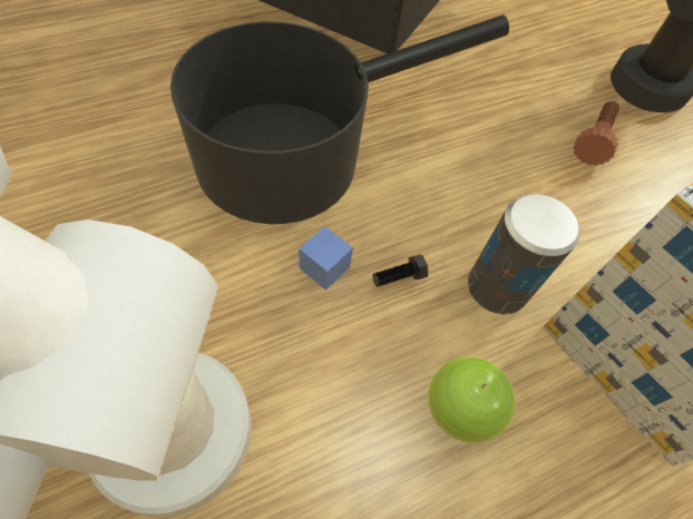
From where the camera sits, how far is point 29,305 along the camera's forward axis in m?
0.212

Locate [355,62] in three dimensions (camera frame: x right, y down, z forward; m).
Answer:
(0.010, -0.211, 0.542)

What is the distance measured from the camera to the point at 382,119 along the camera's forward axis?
0.661m

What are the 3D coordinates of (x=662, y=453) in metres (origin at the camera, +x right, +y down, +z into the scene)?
(0.288, 0.177, 0.455)

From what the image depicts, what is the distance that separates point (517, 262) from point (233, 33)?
394 mm

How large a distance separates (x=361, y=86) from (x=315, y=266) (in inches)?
8.02

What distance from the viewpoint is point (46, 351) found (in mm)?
218

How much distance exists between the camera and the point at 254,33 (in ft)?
1.870

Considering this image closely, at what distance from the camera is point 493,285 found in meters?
0.484

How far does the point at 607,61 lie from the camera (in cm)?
76.2

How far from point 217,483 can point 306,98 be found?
46.3 centimetres

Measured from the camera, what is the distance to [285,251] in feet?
1.777

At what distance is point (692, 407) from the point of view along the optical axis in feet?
1.321

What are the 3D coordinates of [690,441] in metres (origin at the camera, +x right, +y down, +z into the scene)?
(0.289, 0.154, 0.421)

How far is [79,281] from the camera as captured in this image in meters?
0.237

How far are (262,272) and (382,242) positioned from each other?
0.137 meters
